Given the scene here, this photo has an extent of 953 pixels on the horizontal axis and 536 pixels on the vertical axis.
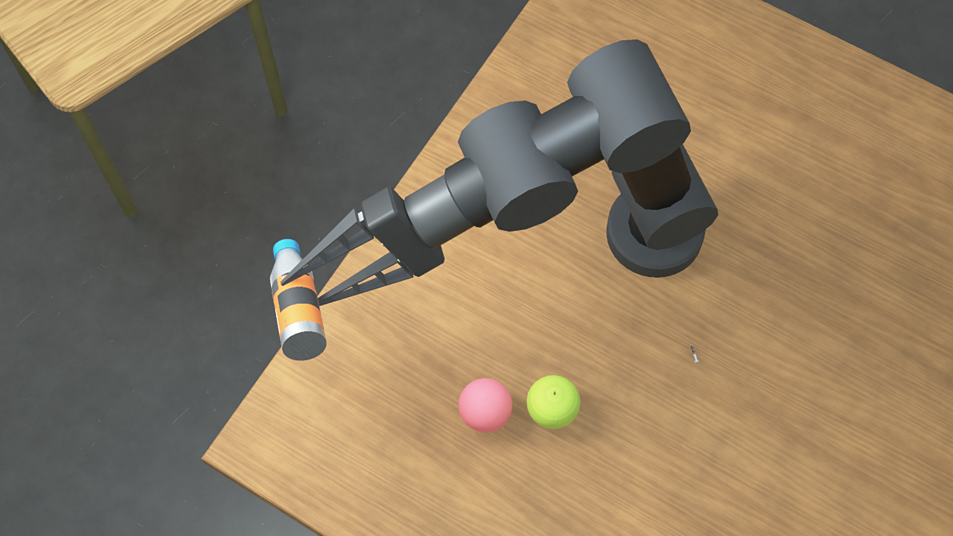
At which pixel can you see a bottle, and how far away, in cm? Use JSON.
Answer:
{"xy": [296, 306], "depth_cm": 156.3}

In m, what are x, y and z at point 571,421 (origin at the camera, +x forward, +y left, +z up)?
(1.749, -0.117, -0.189)

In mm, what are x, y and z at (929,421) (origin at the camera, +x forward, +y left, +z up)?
(1775, -566, -192)

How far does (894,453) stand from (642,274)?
38.5 centimetres

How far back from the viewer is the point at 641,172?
62.99 inches

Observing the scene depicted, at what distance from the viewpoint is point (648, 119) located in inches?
57.38

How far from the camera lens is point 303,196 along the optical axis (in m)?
2.930

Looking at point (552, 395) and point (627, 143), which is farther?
point (552, 395)

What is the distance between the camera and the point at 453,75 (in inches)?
119.80

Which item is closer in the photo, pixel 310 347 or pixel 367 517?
pixel 310 347

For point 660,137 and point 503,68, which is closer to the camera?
point 660,137

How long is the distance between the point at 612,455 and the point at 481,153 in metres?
0.464

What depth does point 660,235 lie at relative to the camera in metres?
1.741

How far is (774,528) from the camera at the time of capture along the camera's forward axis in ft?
5.652

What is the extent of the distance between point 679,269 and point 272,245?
48.92 inches

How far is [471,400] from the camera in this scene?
1.726 metres

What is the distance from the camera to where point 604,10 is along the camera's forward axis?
2.024 meters

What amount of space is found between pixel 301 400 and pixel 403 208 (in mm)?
369
